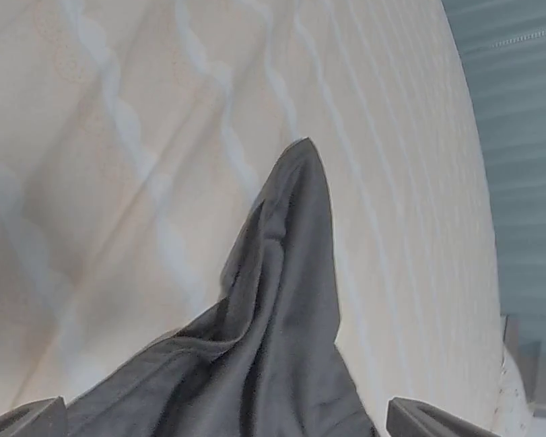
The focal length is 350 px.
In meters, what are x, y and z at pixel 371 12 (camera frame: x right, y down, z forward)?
(0.148, -0.294, 0.462)

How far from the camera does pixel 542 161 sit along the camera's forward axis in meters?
1.261

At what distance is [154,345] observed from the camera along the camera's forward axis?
17.0 centimetres

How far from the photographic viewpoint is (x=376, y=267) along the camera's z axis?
1.243 ft

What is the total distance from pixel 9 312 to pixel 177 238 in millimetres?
96

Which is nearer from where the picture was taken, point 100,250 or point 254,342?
point 100,250

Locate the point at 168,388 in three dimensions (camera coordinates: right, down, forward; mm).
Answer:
(-55, 93, 172)

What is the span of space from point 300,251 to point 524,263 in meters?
1.720

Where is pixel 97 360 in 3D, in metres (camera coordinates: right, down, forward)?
(-0.084, 0.069, 0.148)

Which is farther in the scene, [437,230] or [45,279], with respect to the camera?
[437,230]

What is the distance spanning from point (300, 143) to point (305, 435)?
9.24 inches

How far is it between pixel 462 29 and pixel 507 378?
141.6 centimetres

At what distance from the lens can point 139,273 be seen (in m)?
0.171

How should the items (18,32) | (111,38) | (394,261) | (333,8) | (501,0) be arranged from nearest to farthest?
(18,32) < (111,38) < (333,8) < (394,261) < (501,0)

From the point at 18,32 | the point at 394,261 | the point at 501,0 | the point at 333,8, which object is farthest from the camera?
the point at 501,0

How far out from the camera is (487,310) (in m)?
1.019

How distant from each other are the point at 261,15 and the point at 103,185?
19.8 cm

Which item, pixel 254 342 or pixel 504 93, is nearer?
pixel 254 342

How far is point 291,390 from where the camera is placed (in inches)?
9.63

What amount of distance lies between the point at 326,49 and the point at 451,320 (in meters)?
0.557

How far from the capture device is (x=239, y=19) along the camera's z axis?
245mm

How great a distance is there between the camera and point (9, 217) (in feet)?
0.412

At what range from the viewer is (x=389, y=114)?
17.78 inches
